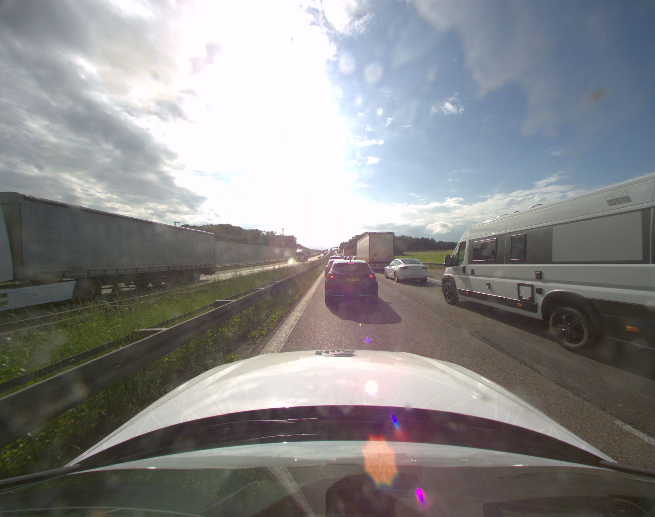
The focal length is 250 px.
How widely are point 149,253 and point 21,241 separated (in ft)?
18.9

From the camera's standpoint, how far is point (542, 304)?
433cm

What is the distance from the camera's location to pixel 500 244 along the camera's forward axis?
5463 millimetres

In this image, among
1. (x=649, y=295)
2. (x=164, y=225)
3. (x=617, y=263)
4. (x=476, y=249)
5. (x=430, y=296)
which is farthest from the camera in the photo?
(x=164, y=225)

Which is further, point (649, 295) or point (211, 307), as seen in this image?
point (211, 307)

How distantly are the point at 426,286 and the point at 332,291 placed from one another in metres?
6.87

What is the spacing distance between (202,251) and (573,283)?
70.7 ft

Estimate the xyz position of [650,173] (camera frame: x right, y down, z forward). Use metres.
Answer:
(3.84, -1.00, 2.95)

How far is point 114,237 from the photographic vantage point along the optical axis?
11.9m

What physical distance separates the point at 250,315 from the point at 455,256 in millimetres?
6162

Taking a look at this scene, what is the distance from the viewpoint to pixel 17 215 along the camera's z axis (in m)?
8.28

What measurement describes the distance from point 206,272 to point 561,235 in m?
21.8

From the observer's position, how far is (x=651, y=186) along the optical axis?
292 cm

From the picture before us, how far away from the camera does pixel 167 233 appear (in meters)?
15.6

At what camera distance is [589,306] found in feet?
11.3

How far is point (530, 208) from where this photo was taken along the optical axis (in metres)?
4.73

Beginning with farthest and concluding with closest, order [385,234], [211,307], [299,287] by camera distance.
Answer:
[385,234] > [299,287] > [211,307]

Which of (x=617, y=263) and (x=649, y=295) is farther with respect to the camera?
(x=617, y=263)

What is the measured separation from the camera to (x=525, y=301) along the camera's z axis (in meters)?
4.69

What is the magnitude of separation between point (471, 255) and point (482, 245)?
370 millimetres

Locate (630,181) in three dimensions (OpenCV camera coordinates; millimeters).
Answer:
(3812, -947, 3128)

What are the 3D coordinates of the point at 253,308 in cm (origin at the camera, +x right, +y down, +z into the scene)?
(-203, 131, 630)
